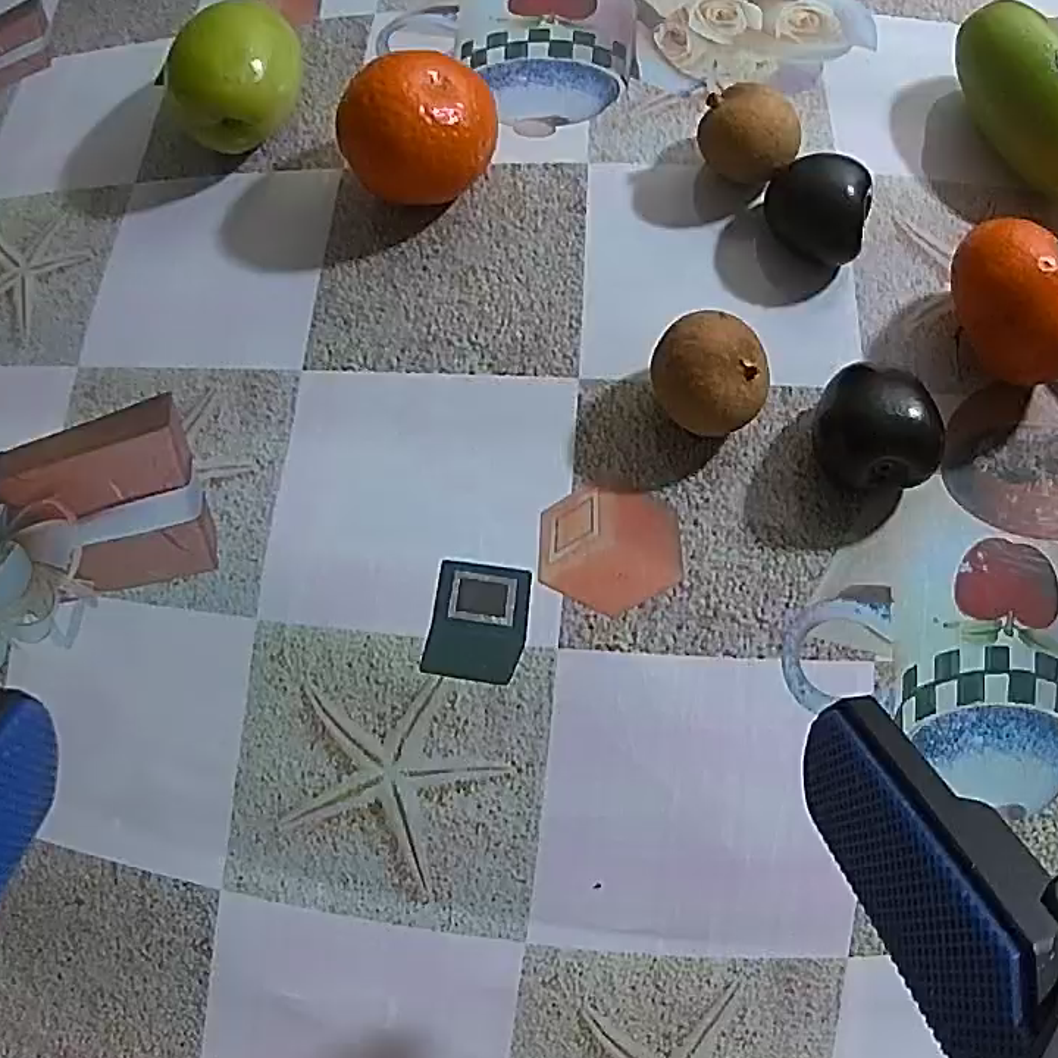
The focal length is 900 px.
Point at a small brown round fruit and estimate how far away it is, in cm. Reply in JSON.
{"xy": [704, 362], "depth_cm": 17.5}
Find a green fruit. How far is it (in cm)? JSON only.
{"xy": [1032, 90], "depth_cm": 17.4}
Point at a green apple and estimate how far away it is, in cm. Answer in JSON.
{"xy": [231, 71], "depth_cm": 22.2}
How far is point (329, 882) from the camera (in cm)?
17.3
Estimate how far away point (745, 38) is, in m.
0.23
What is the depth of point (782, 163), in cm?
19.8
